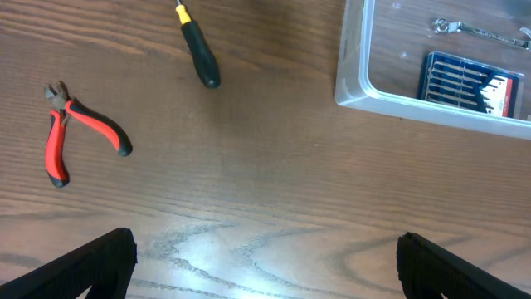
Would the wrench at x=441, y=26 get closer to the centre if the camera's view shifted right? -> yes
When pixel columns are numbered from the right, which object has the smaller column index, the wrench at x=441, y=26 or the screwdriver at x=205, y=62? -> the wrench
